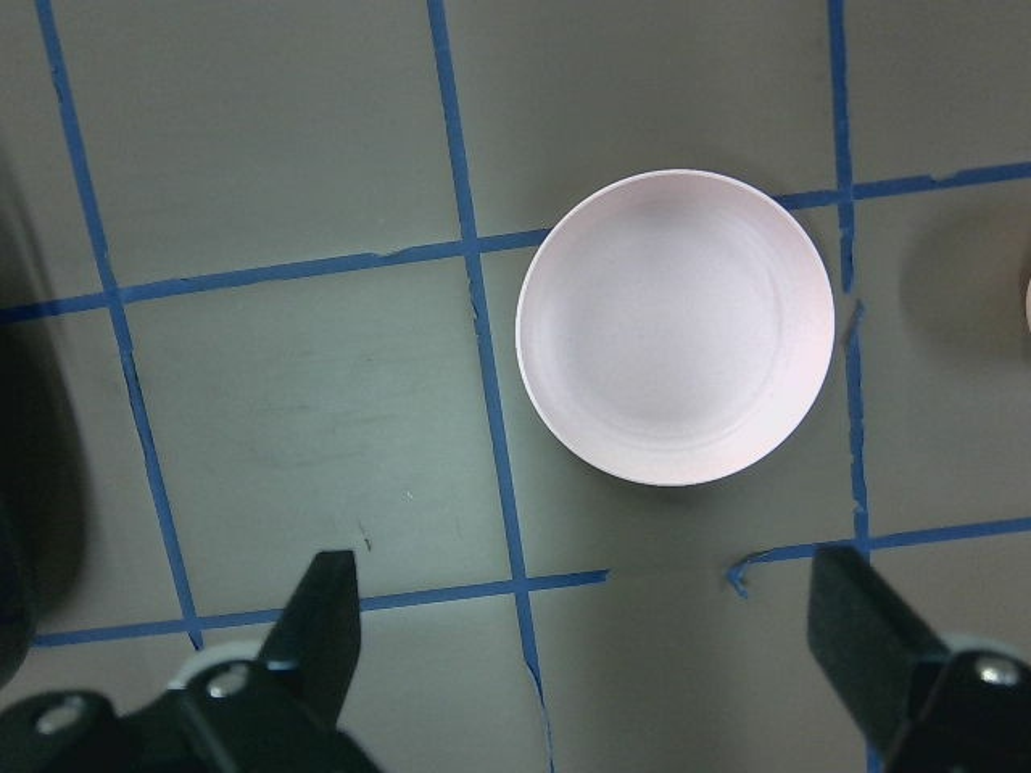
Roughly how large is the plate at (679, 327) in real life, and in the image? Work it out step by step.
Actual span ≈ 19.6 cm
Edges: (516, 327), (835, 327)
Span in pixels = 835 - 516 = 319 px
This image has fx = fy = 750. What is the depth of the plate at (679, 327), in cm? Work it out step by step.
Depth = focal length × actual span / span in pixels = 750 × 19.6 / 319 = 46.1 cm
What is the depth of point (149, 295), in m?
0.491
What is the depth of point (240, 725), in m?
0.090
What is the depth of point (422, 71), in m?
0.463
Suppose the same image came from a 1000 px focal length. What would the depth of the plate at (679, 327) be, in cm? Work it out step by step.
Depth = focal length × actual span / span in pixels = 1000 × 19.6 / 319 = 61.4 cm
